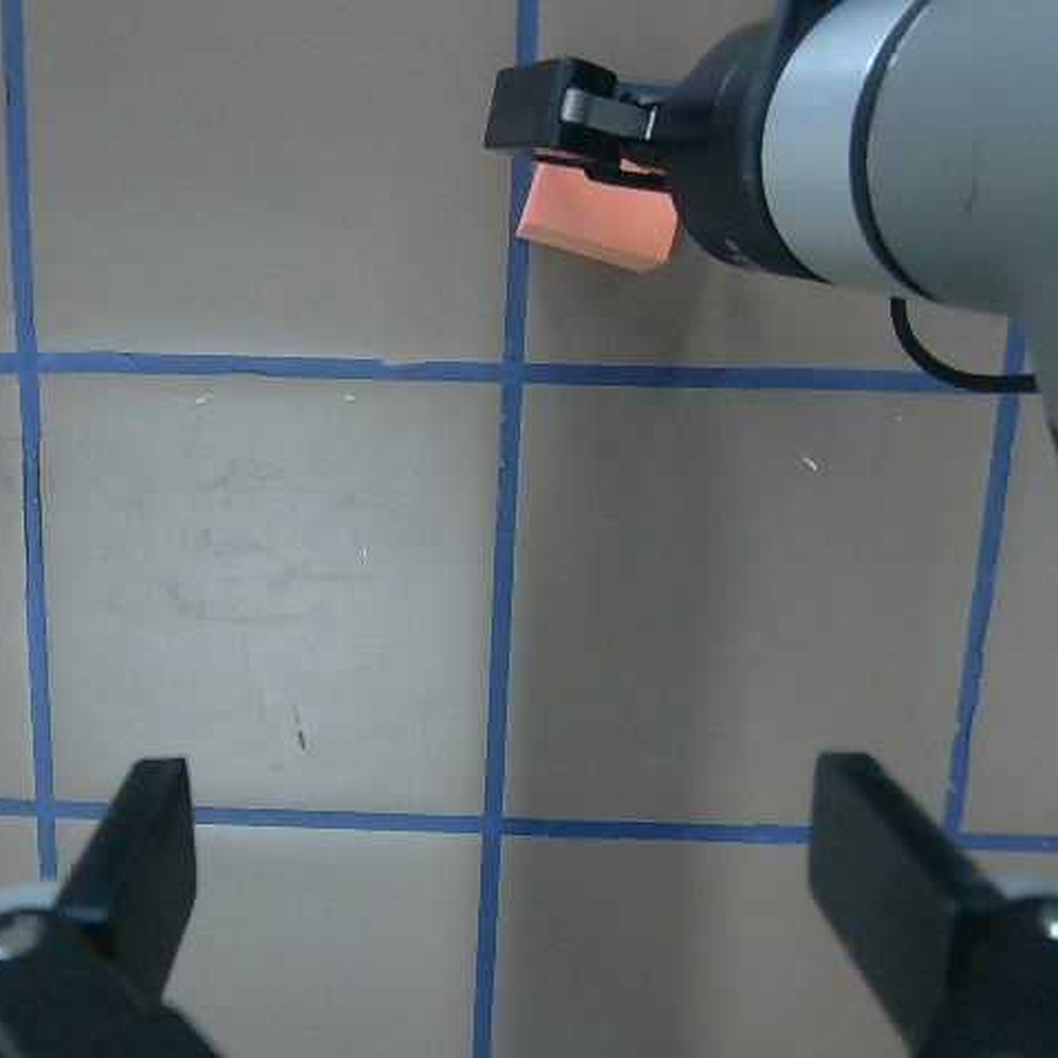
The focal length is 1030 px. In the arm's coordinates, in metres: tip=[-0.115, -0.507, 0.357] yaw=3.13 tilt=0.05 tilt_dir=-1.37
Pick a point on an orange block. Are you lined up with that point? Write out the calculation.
Orange block: pixel (620, 225)
Where the gripper would land: (473, 487)
Gap right in the image ≈ 0.062 m
Gap up in the image ≈ 0.117 m
Image right, in the arm's axes = (cos(yaw), sin(yaw)) = (cos(3.13), sin(3.13)) = (-1.000, 0.012)
Image up, in the arm's axes = (-sin(yaw), cos(yaw)) = (-0.012, -1.000)
Move = gap right × image right + gap up × image up = 0.062 × (-1.000, 0.012) + 0.117 × (-0.012, -1.000) = (-0.063, -0.116) m
Goal = tip + move = (-0.115, -0.507) + (-0.063, -0.116) = (-0.178, -0.623) m
Length of the move = √((-0.063)² + (-0.116)²) = 0.132 m
Lined up (within 0.02 m)? 0.132 ≥ 0.02, so no
